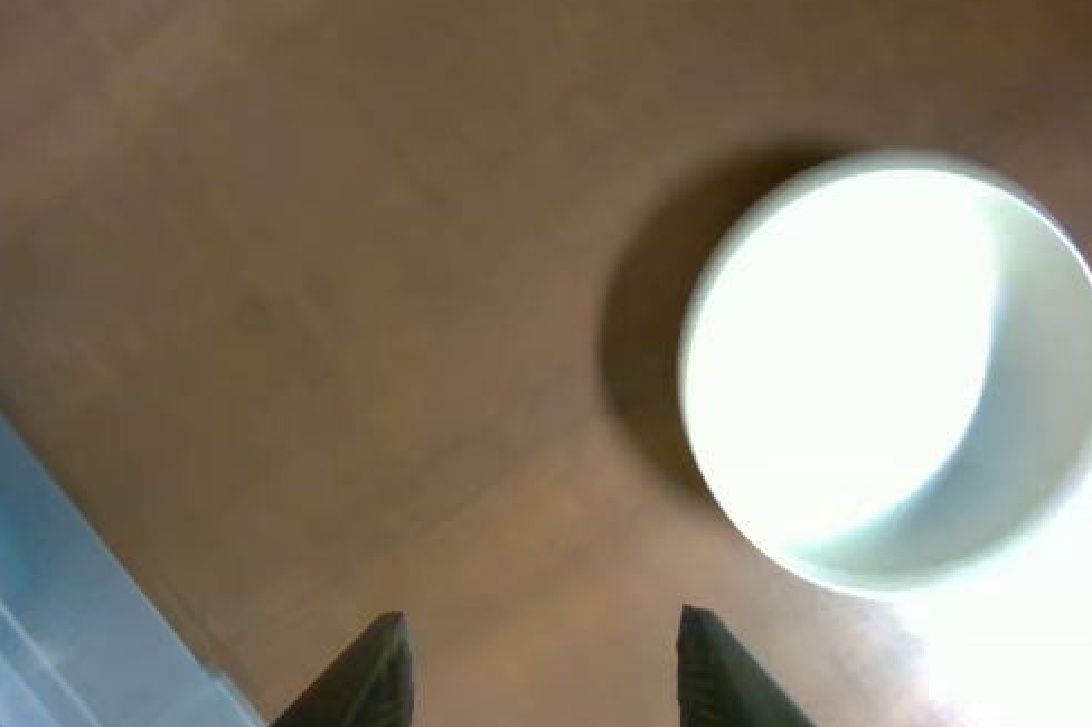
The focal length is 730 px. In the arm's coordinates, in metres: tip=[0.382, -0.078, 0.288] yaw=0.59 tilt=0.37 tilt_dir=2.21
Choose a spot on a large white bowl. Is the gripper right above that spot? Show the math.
Large white bowl: pixel (900, 372)
Spot straight below the gripper: (540, 416)
Gap right in the image ≈ 0.190 m
Gap up in the image ≈ 0.025 m
Image right, in the arm's axes = (cos(yaw), sin(yaw)) = (cos(0.59), sin(0.59)) = (0.831, 0.556)
Image up, in the arm's axes = (-sin(yaw), cos(yaw)) = (-0.556, 0.831)
Move = gap right * image right + gap up * image up = 0.190 * (0.831, 0.556) + 0.025 * (-0.556, 0.831) = (0.144, 0.126) m
New position = tip + move = (0.382, -0.078) + (0.144, 0.126) = (0.526, 0.048) m
Distance to move = sqrt(0.144^2 + 0.126^2) = 0.191 m
Lined up (within 0.02 m)? 0.191 >= 0.02, so no
